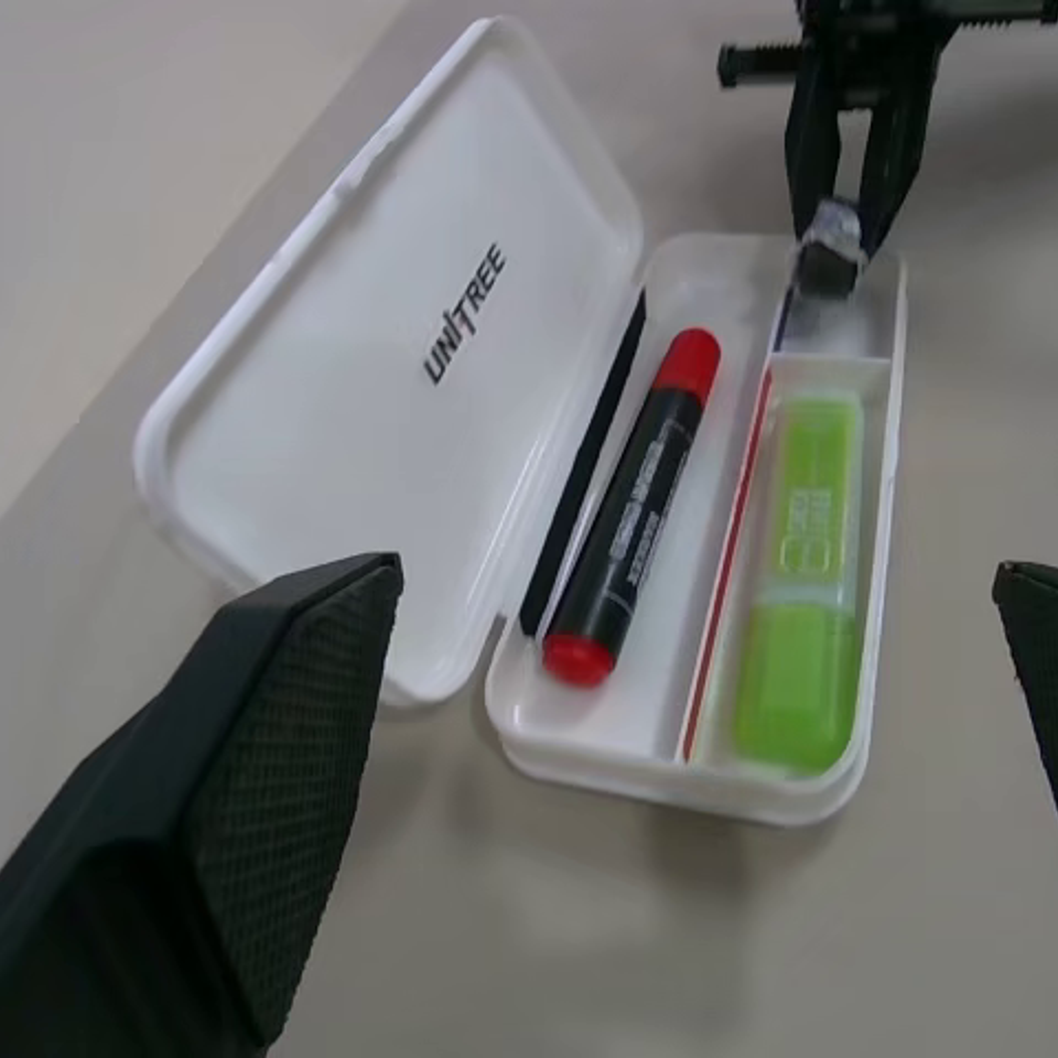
Suppose the lime-green marker at pixel x=799, y=684 stays put and the lid gets nudged away from it. Seen from the camera, does the lid slide left or right?
Options: left | right

left

For an arm entering from the right edge of the camera's view, which of the lid or the lime-green marker at pixel x=799, y=684 is first in line?
Options: the lime-green marker | the lid

the lime-green marker

